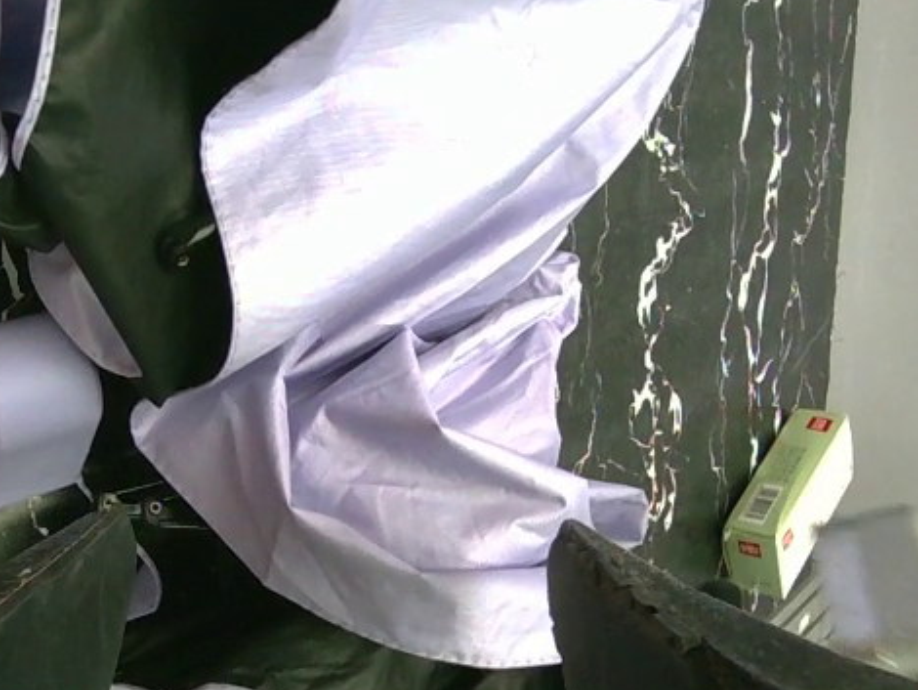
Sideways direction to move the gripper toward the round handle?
Left

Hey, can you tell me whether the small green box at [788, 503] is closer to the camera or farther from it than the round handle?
Farther

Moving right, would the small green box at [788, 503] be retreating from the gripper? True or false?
True

